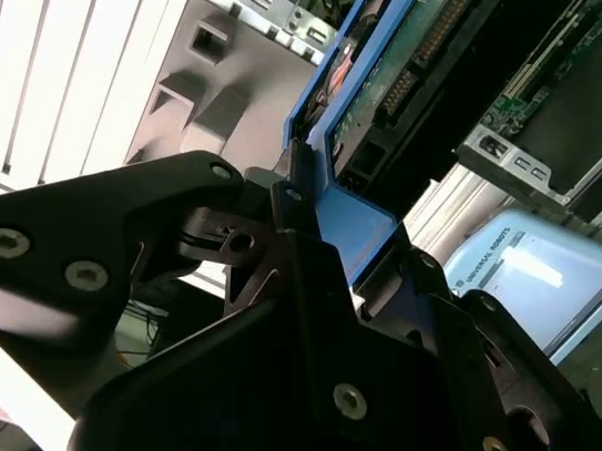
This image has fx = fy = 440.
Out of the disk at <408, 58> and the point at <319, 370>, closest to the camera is the point at <319, 370>.
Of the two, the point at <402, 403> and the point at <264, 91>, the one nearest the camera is the point at <402, 403>.
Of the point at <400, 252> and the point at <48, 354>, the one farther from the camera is the point at <400, 252>.
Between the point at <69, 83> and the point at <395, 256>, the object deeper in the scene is the point at <69, 83>.
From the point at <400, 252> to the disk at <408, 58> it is 2 in.
